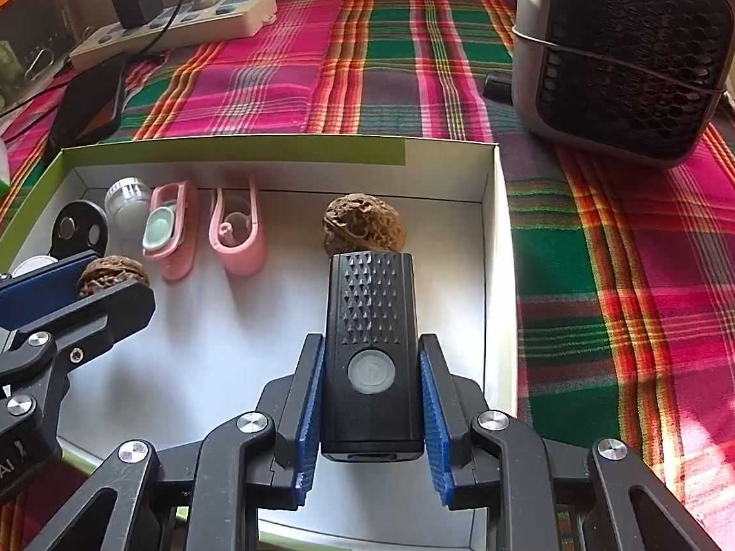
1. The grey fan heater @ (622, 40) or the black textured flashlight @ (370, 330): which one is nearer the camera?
the black textured flashlight
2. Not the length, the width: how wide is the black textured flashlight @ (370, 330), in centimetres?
~2.7 centimetres
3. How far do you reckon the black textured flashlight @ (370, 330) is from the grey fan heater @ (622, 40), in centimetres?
~16.5 centimetres
